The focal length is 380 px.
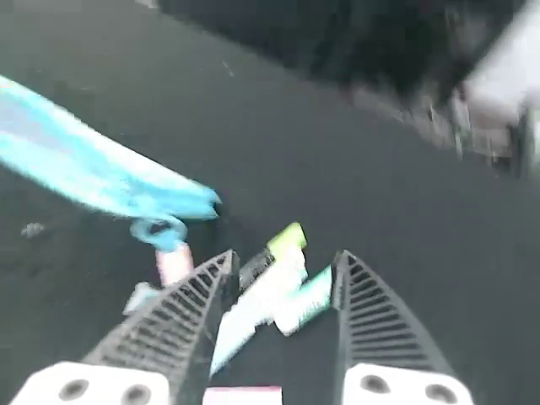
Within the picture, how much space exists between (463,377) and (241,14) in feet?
2.268

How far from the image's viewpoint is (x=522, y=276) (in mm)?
379

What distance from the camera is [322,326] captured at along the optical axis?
1.071ft

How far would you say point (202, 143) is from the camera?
42.1 centimetres

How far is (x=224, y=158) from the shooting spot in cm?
41.4

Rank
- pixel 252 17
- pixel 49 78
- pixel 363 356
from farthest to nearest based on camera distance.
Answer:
pixel 252 17 → pixel 49 78 → pixel 363 356

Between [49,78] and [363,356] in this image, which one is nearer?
[363,356]

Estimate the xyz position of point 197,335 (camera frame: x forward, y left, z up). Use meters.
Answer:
(0.091, 0.016, -0.033)

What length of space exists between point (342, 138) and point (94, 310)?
314 mm

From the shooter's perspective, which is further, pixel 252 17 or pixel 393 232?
pixel 252 17

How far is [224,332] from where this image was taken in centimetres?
30.8

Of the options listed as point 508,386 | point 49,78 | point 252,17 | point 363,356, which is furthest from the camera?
point 252,17

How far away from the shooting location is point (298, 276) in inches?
13.65

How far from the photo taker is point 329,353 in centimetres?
31.5

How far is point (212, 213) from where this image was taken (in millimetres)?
355

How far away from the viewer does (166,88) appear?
46.3 cm

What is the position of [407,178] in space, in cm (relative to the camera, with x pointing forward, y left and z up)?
(43.2, -16.1, 2.2)

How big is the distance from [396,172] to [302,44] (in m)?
0.444

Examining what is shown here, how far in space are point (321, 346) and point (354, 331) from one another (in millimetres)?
245

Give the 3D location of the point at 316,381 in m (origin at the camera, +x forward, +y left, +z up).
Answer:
(0.302, -0.041, -0.145)

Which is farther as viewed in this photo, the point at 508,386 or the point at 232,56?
the point at 232,56

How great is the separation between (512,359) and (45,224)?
0.427m

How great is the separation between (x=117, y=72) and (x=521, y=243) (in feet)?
1.620
